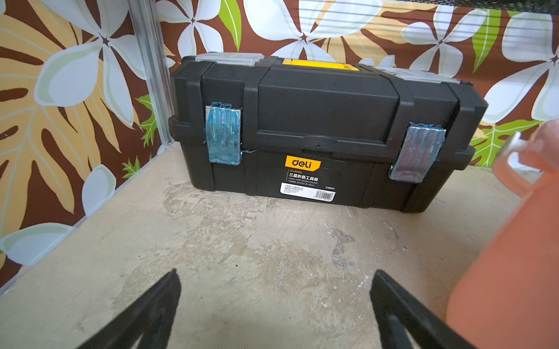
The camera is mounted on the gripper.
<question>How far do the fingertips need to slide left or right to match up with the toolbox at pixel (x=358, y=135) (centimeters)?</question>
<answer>right by 10.4</answer>
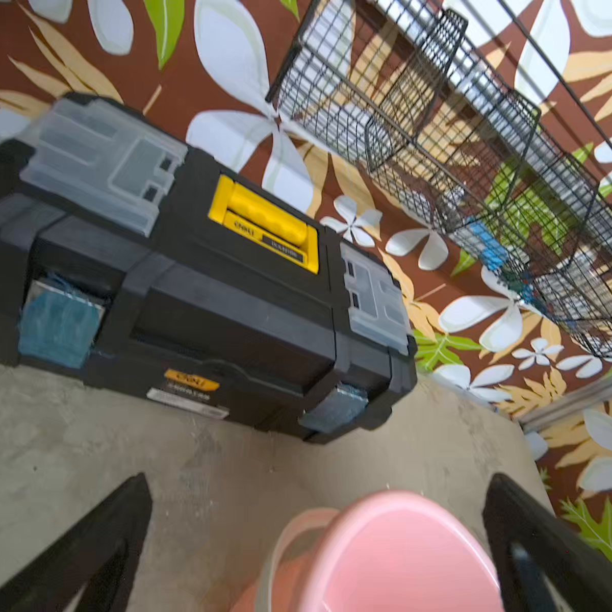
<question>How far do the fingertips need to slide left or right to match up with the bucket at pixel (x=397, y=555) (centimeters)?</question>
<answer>right by 6.0</answer>
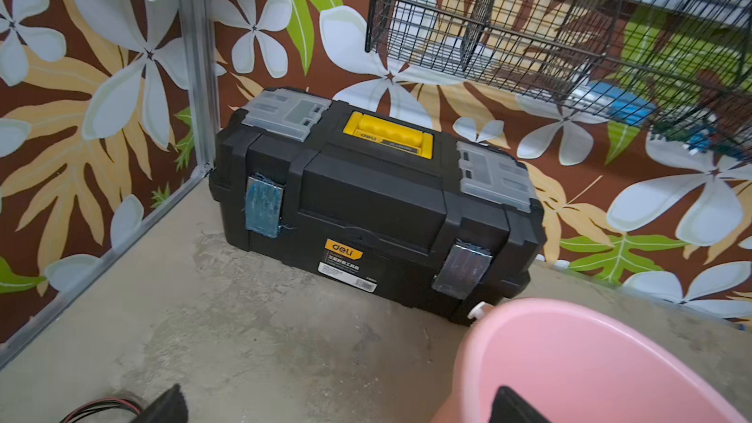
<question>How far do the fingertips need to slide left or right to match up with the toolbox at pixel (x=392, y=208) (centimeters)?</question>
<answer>right by 5.8</answer>
